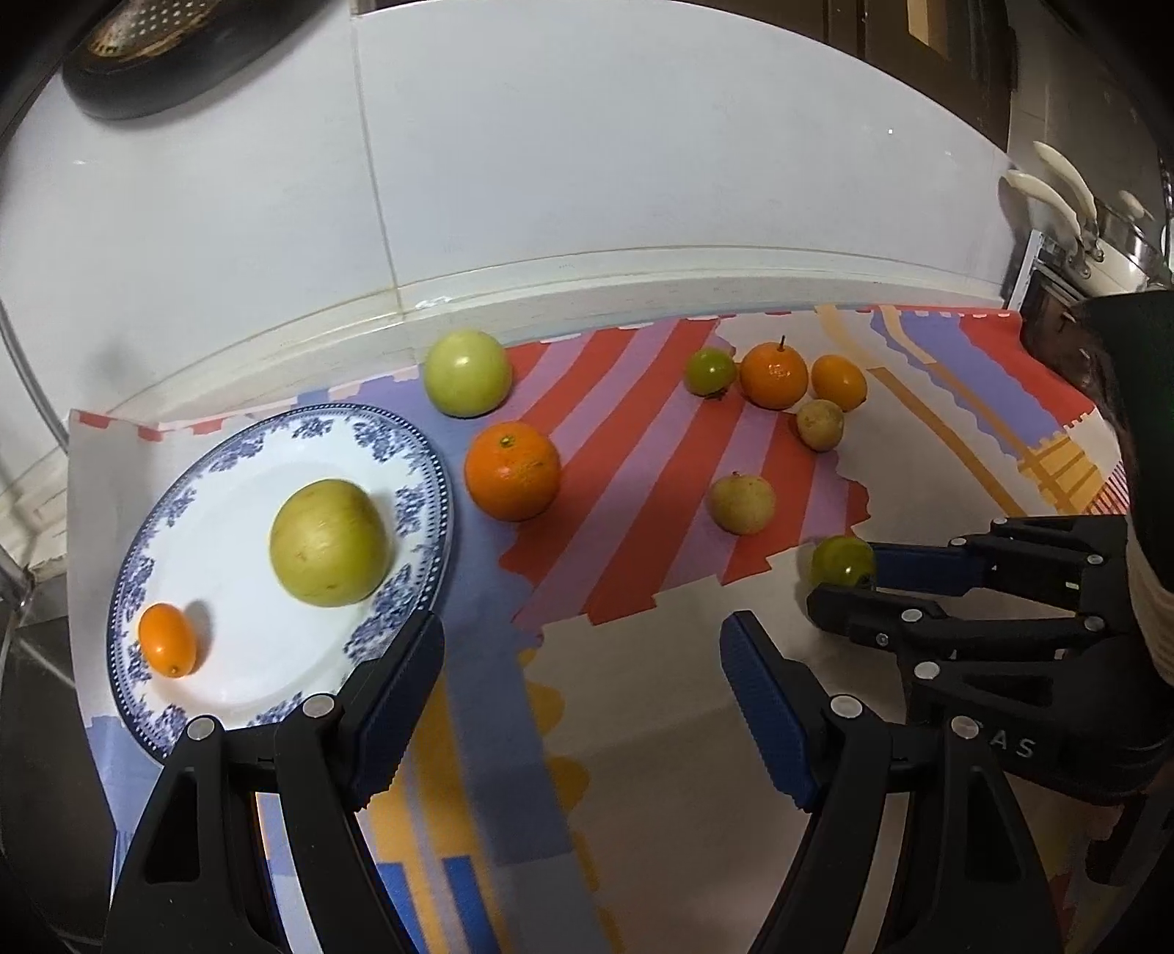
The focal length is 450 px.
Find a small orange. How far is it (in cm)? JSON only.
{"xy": [511, 461], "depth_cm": 17.3}
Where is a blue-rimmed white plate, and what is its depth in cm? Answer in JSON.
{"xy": [271, 650], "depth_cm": 14.6}
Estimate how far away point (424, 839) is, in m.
0.106
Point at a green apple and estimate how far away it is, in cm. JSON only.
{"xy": [467, 365], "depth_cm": 21.9}
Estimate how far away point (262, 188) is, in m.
0.160
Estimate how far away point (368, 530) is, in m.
0.149
